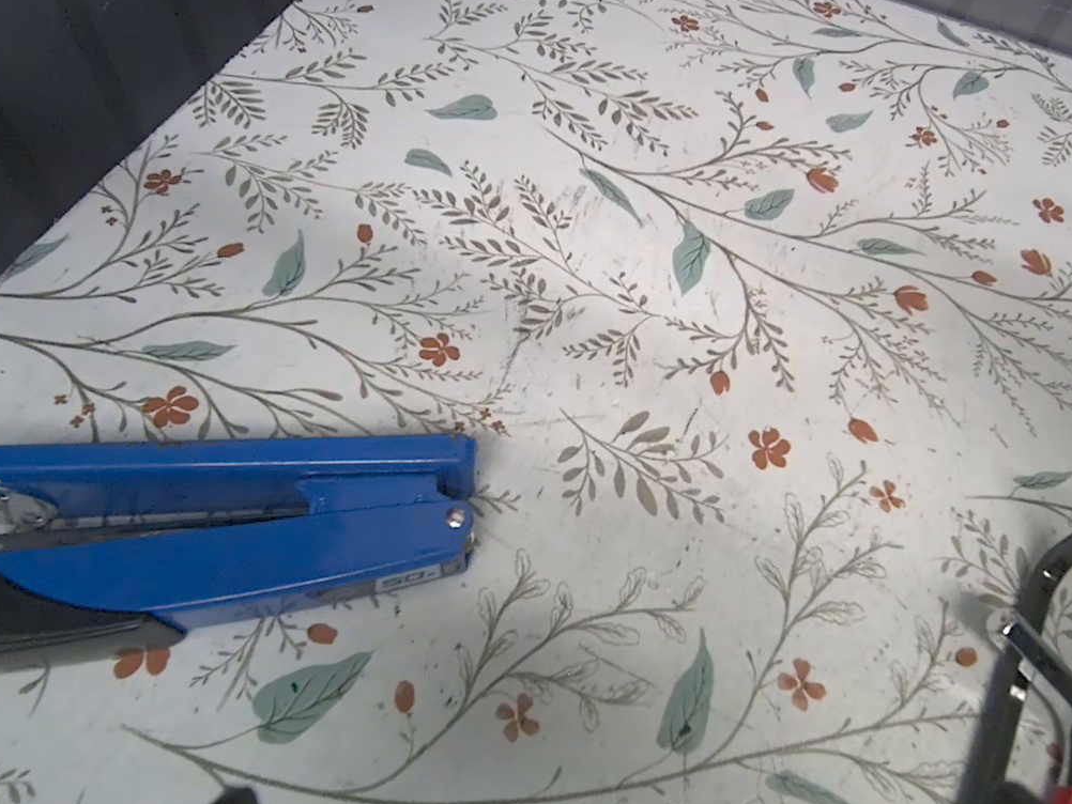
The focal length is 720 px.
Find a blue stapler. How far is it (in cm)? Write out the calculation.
Pixel: (159, 541)
Opposite edges: (175, 444), (179, 638)
Size in the image = sqrt((179 - 175)^2 + (638 - 444)^2) = 194 px
Actual size: about 5.2 cm
Distance from the camera = focal length * actual size / size in the image = 720 * 5.2 / 194 = 19.3 cm
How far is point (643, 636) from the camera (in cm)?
22.7
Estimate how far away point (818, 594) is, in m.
0.24
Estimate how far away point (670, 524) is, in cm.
24.8
